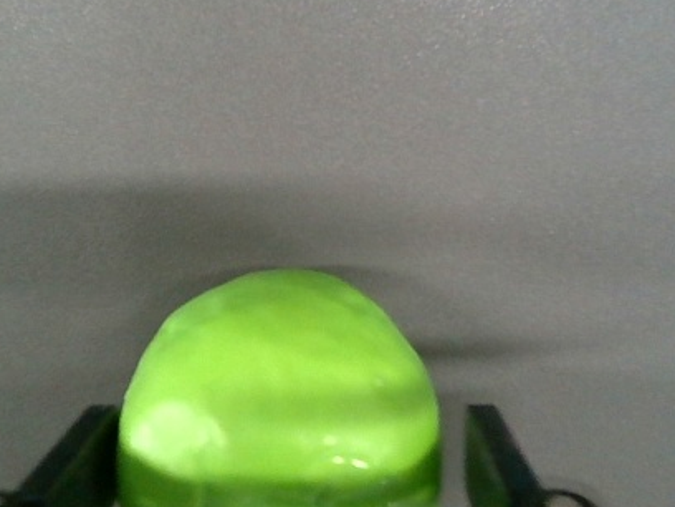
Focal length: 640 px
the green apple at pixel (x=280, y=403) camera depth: 127 millimeters
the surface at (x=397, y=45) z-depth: 161 millimeters
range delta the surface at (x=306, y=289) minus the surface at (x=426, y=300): -30 millimeters
